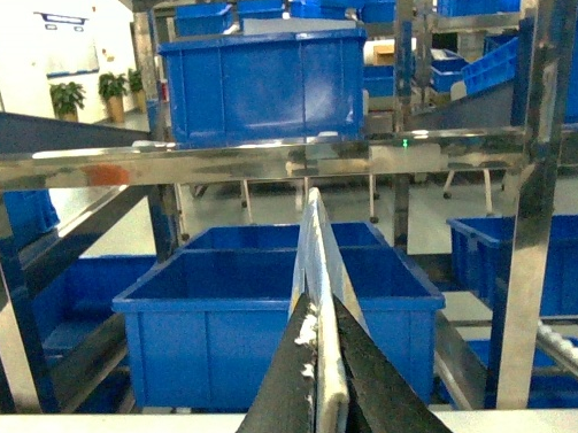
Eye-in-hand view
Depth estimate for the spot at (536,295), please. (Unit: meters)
0.538
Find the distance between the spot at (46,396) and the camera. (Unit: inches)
25.6
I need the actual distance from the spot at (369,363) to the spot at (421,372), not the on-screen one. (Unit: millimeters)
646
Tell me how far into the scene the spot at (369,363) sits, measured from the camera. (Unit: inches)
3.0
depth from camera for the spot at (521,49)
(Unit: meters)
0.473
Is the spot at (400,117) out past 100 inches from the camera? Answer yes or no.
No
